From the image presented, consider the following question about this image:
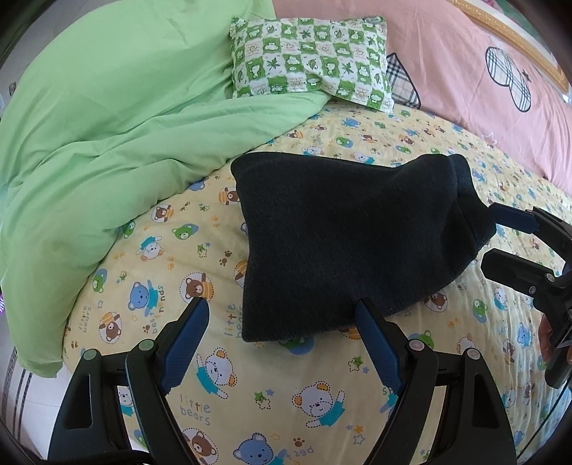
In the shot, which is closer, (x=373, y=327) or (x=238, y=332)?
(x=373, y=327)

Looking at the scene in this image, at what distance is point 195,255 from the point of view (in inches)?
7.66

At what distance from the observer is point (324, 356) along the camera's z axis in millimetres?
138

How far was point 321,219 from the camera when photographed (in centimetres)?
14.4

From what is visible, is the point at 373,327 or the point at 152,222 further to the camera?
the point at 152,222

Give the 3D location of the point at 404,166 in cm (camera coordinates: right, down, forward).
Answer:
(11.3, -6.8, 17.3)

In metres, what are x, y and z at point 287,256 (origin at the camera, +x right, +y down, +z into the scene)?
(0.003, 0.009, 0.129)

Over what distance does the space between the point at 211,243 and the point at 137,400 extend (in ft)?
0.56

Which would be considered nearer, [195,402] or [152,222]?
[195,402]

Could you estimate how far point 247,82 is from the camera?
33.7 cm

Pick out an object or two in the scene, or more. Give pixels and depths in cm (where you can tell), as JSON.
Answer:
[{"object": "green-and-white checked pillow", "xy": [311, 57], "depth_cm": 31.0}, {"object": "yellow bear-print bed sheet", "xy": [286, 393], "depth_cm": 12.1}, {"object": "pink headboard", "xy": [447, 72]}, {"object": "dark navy pants", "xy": [343, 236], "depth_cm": 13.9}, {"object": "crumpled green duvet", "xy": [107, 136]}]

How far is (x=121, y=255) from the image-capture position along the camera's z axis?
191 mm

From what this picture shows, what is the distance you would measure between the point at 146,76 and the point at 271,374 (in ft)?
1.53

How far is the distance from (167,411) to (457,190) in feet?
0.80

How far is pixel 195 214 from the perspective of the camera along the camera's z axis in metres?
0.23

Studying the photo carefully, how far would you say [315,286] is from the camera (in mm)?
124

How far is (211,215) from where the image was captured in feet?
0.76

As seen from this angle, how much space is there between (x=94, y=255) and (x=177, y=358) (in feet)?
0.61
